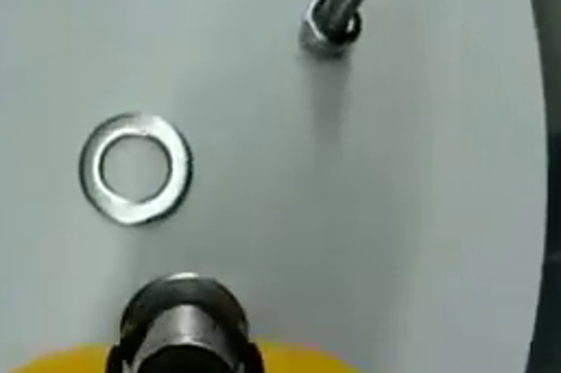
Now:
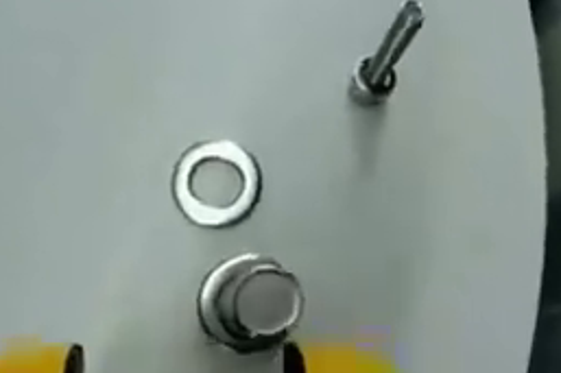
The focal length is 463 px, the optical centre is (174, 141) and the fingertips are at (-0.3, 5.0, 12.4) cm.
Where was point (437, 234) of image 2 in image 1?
[422, 213]
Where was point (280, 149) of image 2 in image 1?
[217, 116]
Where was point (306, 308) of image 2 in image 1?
[252, 316]
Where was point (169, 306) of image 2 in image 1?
[90, 322]
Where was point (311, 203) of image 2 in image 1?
[260, 181]
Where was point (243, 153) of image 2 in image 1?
[169, 128]
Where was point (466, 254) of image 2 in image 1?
[457, 232]
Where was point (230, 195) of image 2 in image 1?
[154, 183]
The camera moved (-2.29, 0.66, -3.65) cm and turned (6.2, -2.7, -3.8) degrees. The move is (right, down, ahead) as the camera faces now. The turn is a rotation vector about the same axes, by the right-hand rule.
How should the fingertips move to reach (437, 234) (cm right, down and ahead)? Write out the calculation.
Match in image 1: (422, 213)
Lens distortion: too large to triangulate
Depth by eye ≈ 17.8 cm
Right of the camera ≈ 11.7 cm
Down from the camera ≈ 4.1 cm
Offset = (right, down, depth) - fingertips = (11.7, 4.1, 17.8) - (-0.3, 5.0, 12.4) = (12.0, -0.9, 5.4) cm
Between the fingers? no
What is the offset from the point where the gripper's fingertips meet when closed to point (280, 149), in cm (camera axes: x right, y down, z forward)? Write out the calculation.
Match in image 1: (217, 116)
Lens distortion: small
Corrected for the turn = (217, 116) rotated by (-6.2, 2.7, 3.8) degrees = (239, 170)
Parallax in x = 239 - 280 = -41 px
Pixels from centre = 239 - 174 = 65 px
Depth = (focal length × move right - pixels from centre × move ahead) / parallax = (463 × (-2.29) - 65 × (-3.65)) / (-41) = (-1060.27 - (-237.25)) / (-41) = -823.02 / (-41) = 20.1 cm
Right of the camera = (x - centre x) × depth / focal length = (280 - 174) × 20.1 / 463 = 4.6 cm
Down from the camera = (y - centre y) × depth / focal length = (149 - 141) × 20.1 / 463 = 0.3 cm
Offset = (right, down, depth) - fingertips = (4.6, 0.3, 20.1) - (-0.3, 5.0, 12.4) = (4.9, -4.7, 7.7) cm
Between the fingers? no
